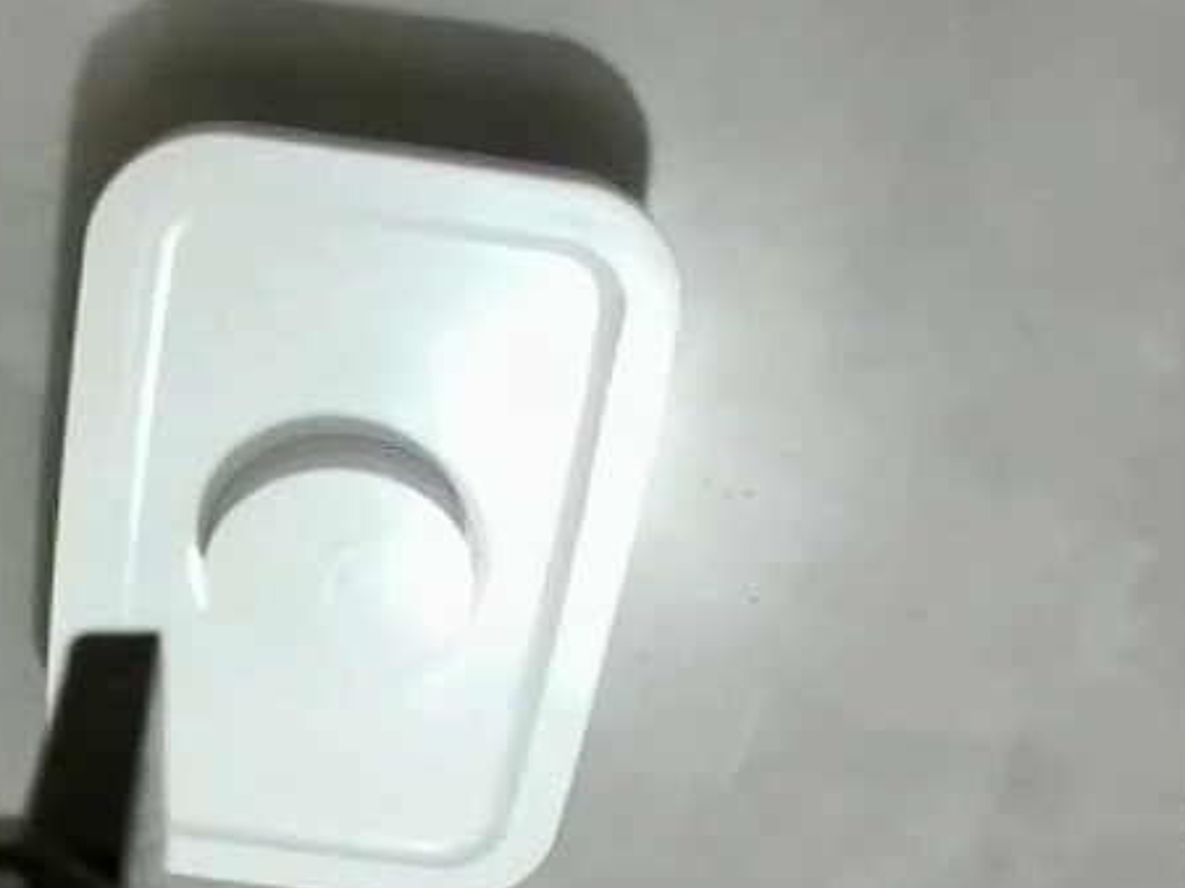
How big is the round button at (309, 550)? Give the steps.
Real size ~ 4.8 cm
Endpoints: (203, 550), (471, 550)
Apparent size = 471 - 203 = 268 px
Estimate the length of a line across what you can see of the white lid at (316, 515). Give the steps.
Real size ~ 10.5 cm
Endpoints: (62, 479), (626, 559)
Apparent size = sqrt((626 - 62)**2 + (559 - 479)**2) = 570 px
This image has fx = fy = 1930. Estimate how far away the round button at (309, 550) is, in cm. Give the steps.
Distance from the camera = focal length * real size / apparent size = 1930 * 4.8 / 268 = 34.6 cm
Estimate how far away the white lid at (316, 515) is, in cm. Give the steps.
Distance from the camera = focal length * real size / apparent size = 1930 * 10.5 / 570 = 35.6 cm
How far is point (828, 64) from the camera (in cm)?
34.3
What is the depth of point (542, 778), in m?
0.379
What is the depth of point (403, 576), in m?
0.348
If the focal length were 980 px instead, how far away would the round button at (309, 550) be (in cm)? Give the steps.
Distance from the camera = focal length * real size / apparent size = 980 * 4.8 / 268 = 17.6 cm
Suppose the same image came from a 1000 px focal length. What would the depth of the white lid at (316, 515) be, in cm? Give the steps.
Distance from the camera = focal length * real size / apparent size = 1000 * 10.5 / 570 = 18.4 cm
